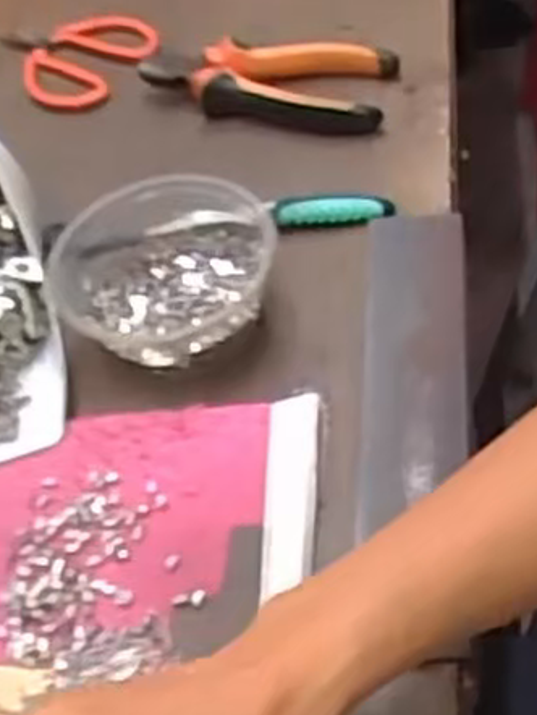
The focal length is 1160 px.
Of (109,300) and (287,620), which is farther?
(109,300)

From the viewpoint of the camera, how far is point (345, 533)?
500 millimetres

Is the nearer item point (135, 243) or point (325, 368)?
point (325, 368)

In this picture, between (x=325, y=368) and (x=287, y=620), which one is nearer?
(x=287, y=620)

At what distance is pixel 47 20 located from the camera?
2.669ft

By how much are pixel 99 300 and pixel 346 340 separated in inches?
4.90

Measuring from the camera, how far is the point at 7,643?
1.600 feet

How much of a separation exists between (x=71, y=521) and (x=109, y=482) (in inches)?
0.93

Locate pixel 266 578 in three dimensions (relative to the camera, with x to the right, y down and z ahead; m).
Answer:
(-0.001, 0.092, 0.485)

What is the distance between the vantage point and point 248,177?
671mm

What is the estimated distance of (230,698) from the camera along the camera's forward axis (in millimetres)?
364

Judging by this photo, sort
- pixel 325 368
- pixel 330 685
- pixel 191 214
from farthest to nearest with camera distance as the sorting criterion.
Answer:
pixel 191 214 → pixel 325 368 → pixel 330 685

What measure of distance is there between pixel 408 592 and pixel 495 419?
0.792m

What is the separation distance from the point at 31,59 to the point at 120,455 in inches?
13.17

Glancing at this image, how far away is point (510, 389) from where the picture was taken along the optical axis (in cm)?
115.1

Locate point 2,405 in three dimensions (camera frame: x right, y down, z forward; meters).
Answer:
(-0.123, 0.022, 0.562)

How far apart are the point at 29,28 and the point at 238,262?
1.043 feet

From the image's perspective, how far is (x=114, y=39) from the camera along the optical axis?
767mm

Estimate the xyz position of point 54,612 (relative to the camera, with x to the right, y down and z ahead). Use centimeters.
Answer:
(-8.7, 10.5, 49.2)

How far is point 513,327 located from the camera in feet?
3.654

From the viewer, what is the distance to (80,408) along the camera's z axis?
1.858 feet

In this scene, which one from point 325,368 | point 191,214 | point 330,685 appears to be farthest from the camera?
point 191,214

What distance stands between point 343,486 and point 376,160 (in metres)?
0.219
